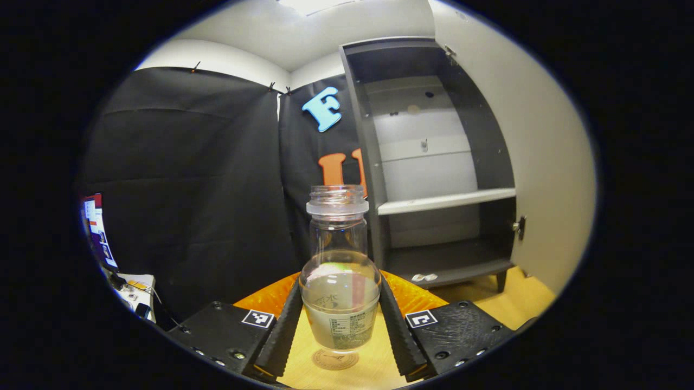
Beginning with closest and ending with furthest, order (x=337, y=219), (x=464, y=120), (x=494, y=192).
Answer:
(x=337, y=219), (x=494, y=192), (x=464, y=120)

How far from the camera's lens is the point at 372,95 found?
0.610 m

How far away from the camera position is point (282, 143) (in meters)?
0.984

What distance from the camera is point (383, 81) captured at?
1.940 feet

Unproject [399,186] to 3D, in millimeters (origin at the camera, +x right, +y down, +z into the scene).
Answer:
(190, -41, 572)

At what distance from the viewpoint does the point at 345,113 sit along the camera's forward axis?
0.875 m

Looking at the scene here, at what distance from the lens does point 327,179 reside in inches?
34.61

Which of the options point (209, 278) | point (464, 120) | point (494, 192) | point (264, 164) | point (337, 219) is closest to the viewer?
point (337, 219)

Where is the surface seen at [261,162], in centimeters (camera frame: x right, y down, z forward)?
(-46.1, -22.0, 86.4)

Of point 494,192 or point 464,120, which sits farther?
point 464,120

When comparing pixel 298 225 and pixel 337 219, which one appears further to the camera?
pixel 298 225

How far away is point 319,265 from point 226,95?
1.156 m

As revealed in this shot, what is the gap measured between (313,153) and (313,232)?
34.93 inches

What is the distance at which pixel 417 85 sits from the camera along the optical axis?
0.541 meters

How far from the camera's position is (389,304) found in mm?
89

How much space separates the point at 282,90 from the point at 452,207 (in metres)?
1.388

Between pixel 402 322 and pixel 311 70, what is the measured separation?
1.582 metres

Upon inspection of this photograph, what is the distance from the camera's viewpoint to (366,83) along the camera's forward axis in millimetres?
616

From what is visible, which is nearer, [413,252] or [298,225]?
[413,252]

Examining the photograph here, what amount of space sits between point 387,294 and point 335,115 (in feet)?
3.291

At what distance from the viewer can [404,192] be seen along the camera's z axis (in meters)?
0.567

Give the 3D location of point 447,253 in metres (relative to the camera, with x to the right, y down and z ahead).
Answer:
(0.303, 0.190, 0.423)

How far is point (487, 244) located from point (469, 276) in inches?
8.48
